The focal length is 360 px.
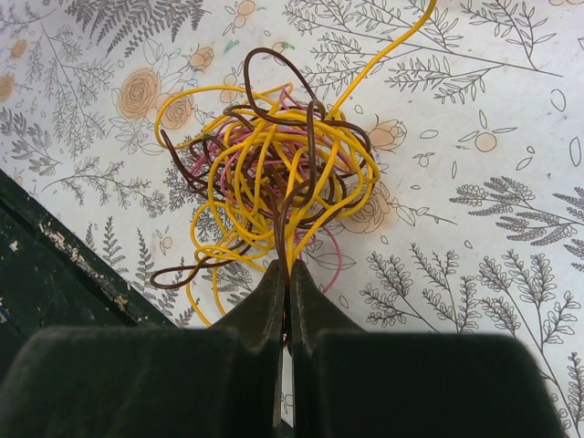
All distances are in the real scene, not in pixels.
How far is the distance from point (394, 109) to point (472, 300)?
101 mm

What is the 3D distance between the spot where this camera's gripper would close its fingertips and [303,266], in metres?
0.015

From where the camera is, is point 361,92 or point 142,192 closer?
point 361,92

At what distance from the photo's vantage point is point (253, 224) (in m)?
0.180

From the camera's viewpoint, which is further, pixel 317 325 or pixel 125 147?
pixel 125 147

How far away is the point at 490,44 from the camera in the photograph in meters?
0.172

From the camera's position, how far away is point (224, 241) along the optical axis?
7.89 inches

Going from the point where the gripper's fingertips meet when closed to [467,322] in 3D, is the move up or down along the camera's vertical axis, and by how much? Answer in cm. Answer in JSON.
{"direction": "down", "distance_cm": 2.5}

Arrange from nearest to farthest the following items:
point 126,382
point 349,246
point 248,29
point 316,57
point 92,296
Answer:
point 126,382
point 349,246
point 316,57
point 248,29
point 92,296

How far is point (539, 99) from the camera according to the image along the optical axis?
0.525ft

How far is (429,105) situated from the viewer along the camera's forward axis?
0.586 feet

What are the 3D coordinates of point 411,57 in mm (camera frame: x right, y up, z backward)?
(62, 86, -186)

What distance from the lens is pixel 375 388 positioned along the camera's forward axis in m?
0.031

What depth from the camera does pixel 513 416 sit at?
0.096 ft

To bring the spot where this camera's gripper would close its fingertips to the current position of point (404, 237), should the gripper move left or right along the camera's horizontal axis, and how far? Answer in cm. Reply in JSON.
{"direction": "right", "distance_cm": 5.6}

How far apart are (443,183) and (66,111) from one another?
0.960 ft

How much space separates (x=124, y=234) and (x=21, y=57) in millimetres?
227

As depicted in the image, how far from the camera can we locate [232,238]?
20.0cm

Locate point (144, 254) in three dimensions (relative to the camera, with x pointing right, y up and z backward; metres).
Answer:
(-0.097, -0.020, -0.234)

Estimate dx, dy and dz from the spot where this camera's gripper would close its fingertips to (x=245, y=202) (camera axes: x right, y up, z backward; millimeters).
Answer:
(-22, 30, -30)

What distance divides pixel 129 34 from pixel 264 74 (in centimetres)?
13.4

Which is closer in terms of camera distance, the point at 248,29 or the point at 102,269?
the point at 248,29

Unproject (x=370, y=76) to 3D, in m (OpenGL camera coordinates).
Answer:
(0.042, 0.079, -0.193)

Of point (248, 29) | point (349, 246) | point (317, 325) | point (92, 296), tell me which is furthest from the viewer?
point (92, 296)

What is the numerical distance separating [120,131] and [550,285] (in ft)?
0.904

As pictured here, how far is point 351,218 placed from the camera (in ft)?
0.606

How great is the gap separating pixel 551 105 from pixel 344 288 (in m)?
0.126
